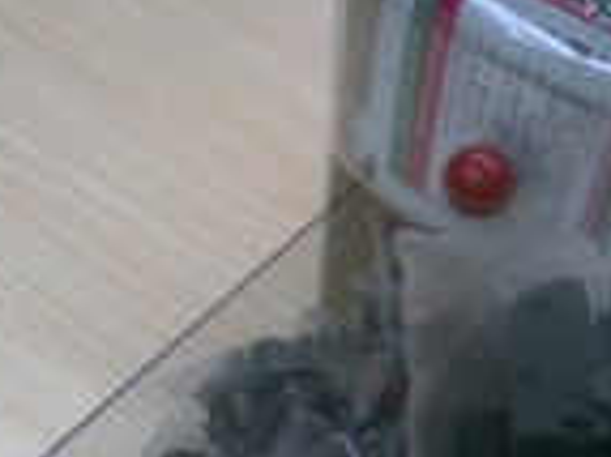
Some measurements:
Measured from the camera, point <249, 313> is 27.8 centimeters away.
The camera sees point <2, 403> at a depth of 33.3 centimeters.
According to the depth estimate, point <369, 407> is 25.6 centimeters from the camera.
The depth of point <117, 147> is 44.4 centimeters.
